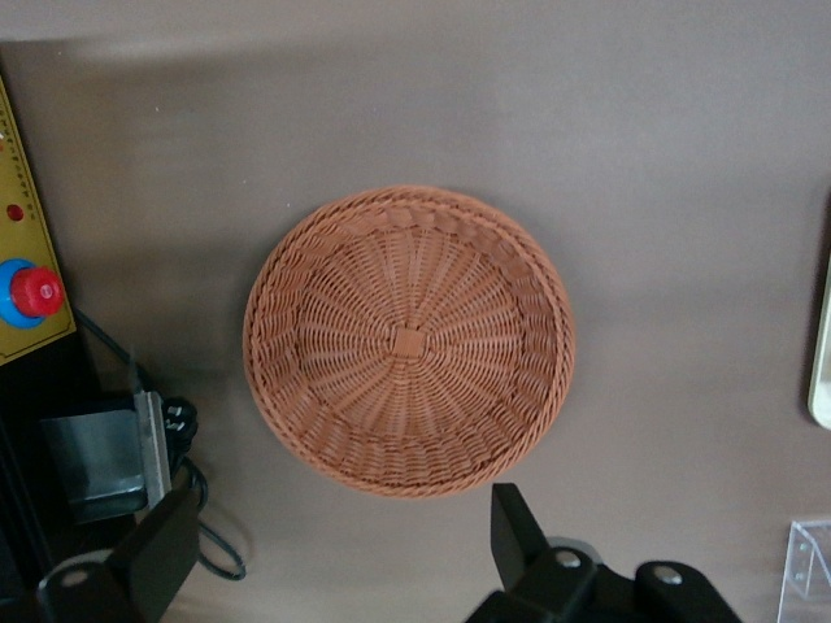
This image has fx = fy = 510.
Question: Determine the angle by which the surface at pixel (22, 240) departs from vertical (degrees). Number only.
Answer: 3

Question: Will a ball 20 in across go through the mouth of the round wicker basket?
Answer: no

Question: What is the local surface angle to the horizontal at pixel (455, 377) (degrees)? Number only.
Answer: 1

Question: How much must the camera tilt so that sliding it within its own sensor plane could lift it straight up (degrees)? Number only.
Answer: 74

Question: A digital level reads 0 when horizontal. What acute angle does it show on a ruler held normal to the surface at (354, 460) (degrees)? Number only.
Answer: 34

